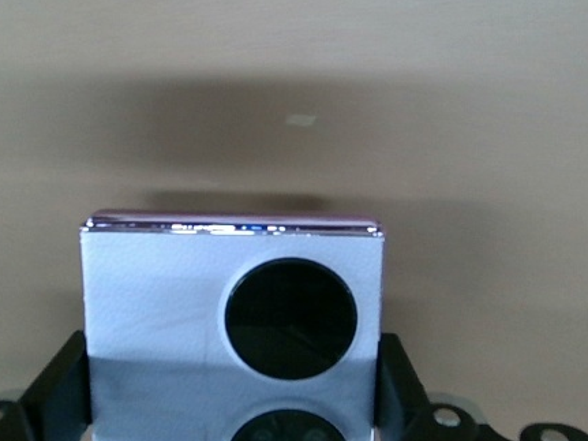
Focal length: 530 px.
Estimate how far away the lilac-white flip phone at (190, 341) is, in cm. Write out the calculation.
Real span: about 7.2 cm
Opposite edges: (87, 341), (377, 341)
Span in pixels = 377 - 87 = 290 px
Depth = focal length * real span / span in pixels = 530 * 7.2 / 290 = 13.2 cm
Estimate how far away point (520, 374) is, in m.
0.190
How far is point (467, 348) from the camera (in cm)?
18.9
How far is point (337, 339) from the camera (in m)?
0.128
